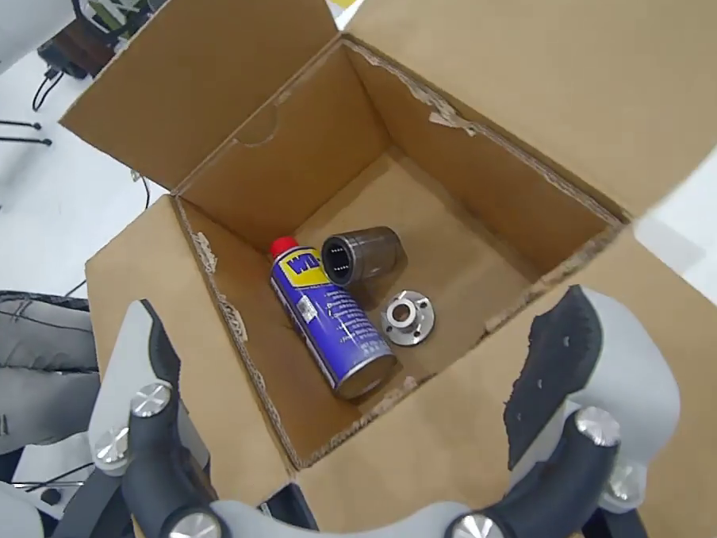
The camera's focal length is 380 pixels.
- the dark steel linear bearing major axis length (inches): 3.4
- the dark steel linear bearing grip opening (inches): 1.9
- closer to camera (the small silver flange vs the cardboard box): cardboard box
